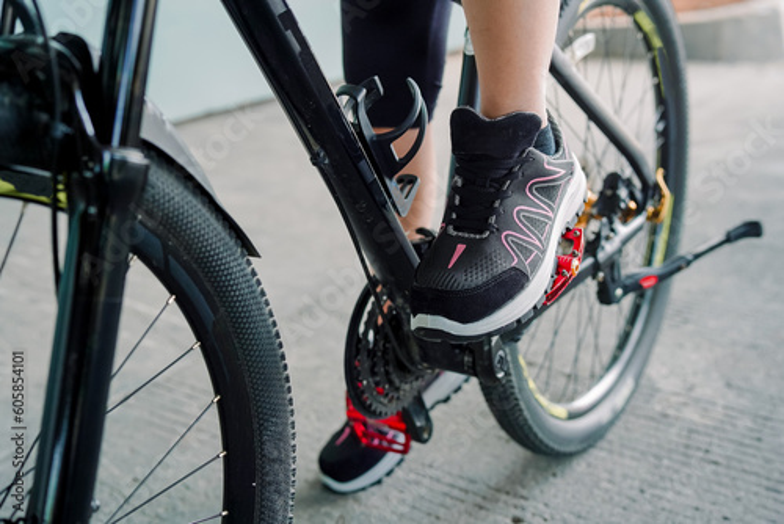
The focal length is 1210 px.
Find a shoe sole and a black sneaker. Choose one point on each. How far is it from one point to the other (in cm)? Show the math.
Shoe sole: at (524, 297), depth ~ 109.1 cm
Black sneaker: at (496, 228), depth ~ 107.9 cm
Gap across the image ~ 6.7 cm
Depth gap = 109.1 - 107.9 = 1.2 cm
Straight-line distance = sqrt(gap across the image**2 + depth gap**2) = sqrt(6.7**2 + 1.2**2) = 6.8 cm
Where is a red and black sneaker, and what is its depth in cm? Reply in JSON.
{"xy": [375, 441], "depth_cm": 128.8}
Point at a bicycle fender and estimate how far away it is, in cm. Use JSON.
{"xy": [187, 163], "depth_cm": 94.9}
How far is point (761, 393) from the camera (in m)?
1.540
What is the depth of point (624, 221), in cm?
140.2
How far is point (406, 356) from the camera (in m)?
1.193
